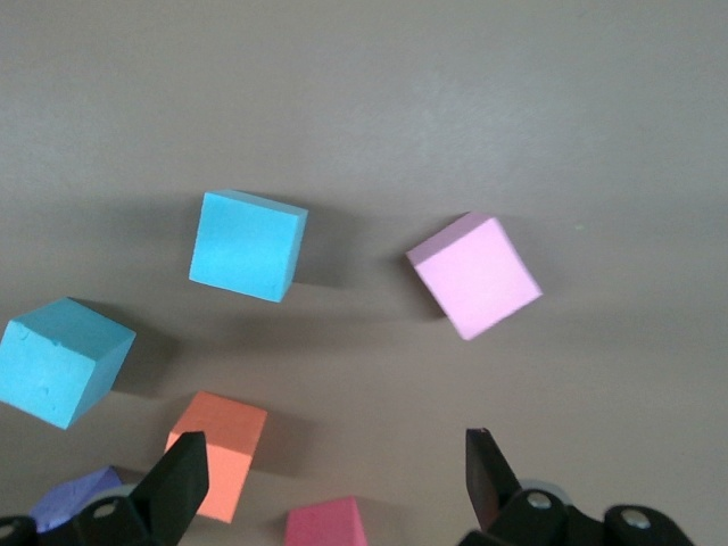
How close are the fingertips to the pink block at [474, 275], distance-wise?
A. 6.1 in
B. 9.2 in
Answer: A
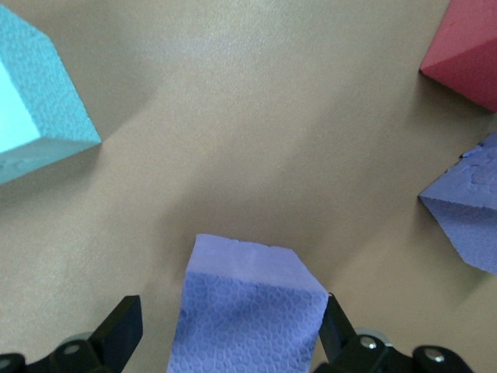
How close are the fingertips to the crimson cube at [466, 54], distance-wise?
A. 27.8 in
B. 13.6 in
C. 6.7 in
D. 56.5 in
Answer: C
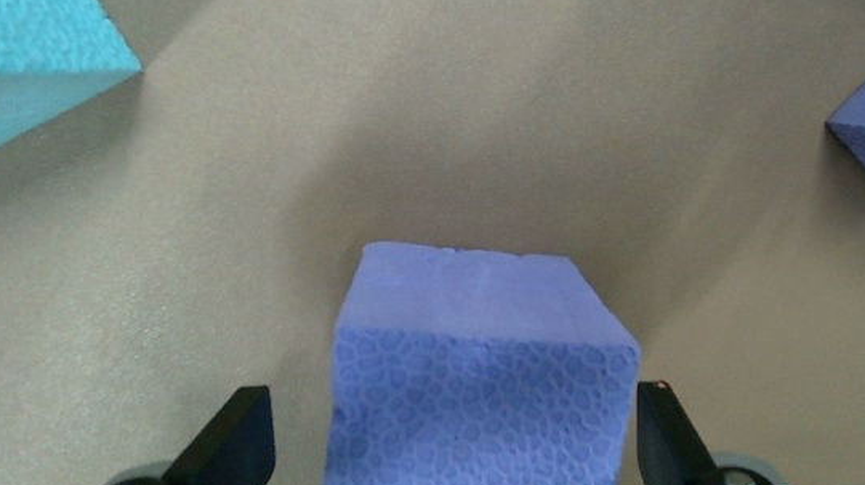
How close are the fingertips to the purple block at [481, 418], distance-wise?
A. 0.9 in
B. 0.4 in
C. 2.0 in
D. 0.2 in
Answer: C
